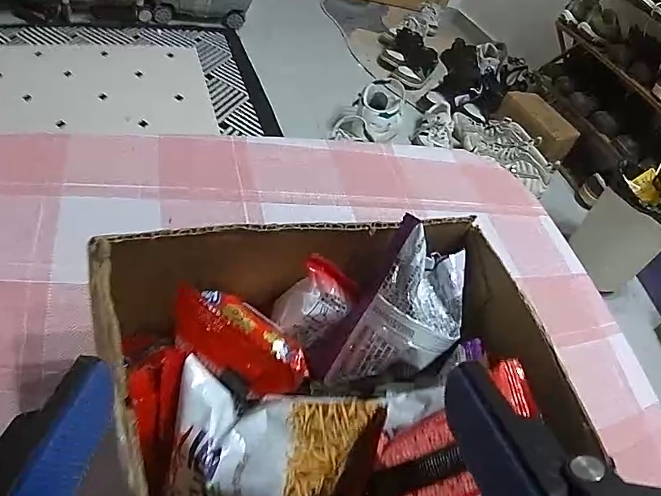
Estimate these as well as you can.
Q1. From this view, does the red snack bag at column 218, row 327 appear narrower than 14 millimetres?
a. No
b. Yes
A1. a. No

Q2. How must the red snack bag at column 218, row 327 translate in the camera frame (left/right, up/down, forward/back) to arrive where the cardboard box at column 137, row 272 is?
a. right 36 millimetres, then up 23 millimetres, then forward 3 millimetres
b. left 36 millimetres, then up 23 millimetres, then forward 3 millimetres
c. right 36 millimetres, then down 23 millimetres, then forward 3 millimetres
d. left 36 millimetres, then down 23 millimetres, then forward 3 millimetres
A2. b. left 36 millimetres, then up 23 millimetres, then forward 3 millimetres

